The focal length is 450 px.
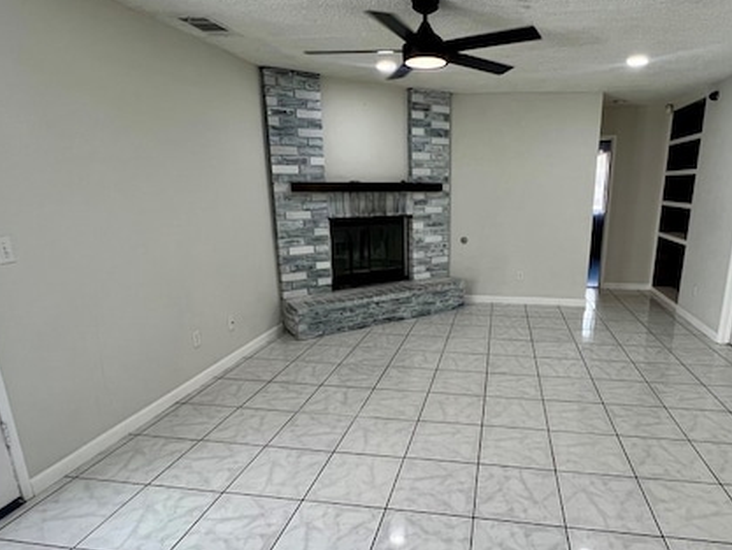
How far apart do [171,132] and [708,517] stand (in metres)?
3.55

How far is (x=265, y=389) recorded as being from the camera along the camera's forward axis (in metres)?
3.23

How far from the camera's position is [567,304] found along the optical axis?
4.94 metres

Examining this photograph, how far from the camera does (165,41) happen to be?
3057 mm

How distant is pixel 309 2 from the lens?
2.58 metres

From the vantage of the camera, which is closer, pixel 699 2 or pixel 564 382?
pixel 699 2

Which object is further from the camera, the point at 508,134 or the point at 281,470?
the point at 508,134

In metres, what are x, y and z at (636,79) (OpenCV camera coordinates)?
(2.52, -1.80, 3.87)

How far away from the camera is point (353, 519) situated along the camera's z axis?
1.90 metres

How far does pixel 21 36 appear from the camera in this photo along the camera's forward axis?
2.27m

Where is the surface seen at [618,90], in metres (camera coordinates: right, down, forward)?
(2.64, -1.91, 4.36)

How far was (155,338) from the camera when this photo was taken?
299cm

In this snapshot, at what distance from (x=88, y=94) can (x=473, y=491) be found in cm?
270

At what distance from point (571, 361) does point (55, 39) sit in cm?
367

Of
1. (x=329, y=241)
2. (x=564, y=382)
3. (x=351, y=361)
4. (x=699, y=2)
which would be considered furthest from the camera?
(x=329, y=241)

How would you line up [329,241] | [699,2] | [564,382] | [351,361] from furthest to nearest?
[329,241]
[351,361]
[564,382]
[699,2]

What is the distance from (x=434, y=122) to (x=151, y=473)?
4020 millimetres

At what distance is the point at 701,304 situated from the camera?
12.7 ft

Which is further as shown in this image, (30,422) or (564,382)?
(564,382)

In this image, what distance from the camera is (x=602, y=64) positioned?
3.42m

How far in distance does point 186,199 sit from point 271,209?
111cm

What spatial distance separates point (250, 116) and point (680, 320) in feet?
15.0

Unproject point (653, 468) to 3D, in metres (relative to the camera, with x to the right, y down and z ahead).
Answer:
(1.45, 0.98, 2.00)
